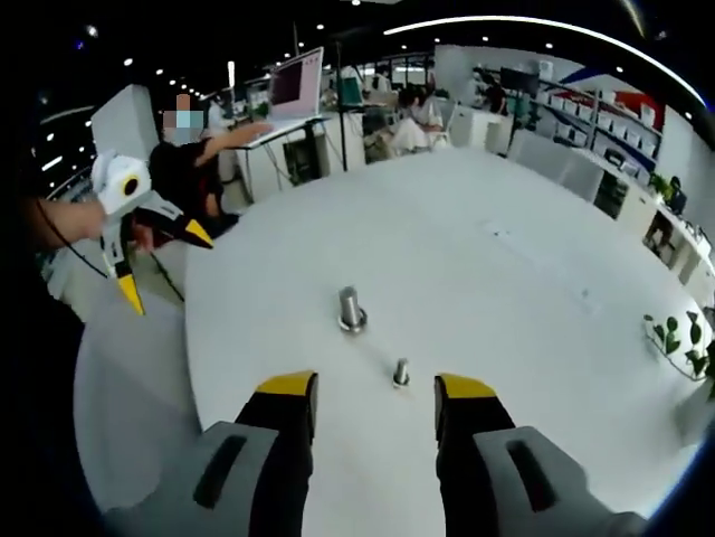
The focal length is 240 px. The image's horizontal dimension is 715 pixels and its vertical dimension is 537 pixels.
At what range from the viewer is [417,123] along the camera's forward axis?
178.3 centimetres

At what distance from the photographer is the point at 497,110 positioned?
253.7cm

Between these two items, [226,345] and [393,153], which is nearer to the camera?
[226,345]

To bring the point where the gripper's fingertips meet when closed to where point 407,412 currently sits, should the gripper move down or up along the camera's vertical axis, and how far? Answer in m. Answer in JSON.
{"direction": "down", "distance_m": 0.083}

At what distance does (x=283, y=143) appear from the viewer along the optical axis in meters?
1.793

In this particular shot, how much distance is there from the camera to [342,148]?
1.873 m

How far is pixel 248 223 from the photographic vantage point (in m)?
0.519

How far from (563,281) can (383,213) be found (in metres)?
0.391

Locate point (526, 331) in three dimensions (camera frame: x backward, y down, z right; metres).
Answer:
(-0.265, 0.080, 0.221)

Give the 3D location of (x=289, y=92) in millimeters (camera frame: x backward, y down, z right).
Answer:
(-613, -624, -262)

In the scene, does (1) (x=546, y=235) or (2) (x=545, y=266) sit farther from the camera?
(1) (x=546, y=235)

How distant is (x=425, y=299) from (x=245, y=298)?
0.907 feet

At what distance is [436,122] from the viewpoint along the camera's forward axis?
179.0 centimetres

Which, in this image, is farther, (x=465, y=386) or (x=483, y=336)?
(x=483, y=336)

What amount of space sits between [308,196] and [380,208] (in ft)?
0.674

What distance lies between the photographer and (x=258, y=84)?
7.296ft

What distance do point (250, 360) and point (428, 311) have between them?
0.244 metres

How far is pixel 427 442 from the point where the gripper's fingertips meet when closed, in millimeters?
137

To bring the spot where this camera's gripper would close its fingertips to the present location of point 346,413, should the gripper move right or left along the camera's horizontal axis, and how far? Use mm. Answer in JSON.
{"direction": "left", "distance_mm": 24}

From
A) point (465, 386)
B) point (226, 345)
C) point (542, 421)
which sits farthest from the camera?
point (226, 345)

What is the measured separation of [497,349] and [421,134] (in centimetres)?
209.6

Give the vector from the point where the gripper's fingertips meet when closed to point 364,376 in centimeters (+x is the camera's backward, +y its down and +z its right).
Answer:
(-12.4, 5.4, -0.5)

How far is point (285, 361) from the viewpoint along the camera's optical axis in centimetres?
26.7

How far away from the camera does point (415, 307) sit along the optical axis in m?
0.314

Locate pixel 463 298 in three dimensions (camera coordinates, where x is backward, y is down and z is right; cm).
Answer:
(-31.8, 3.5, 13.8)

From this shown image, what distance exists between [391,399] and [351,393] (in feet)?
0.145

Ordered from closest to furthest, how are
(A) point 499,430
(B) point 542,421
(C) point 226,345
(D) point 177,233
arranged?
(A) point 499,430, (B) point 542,421, (D) point 177,233, (C) point 226,345
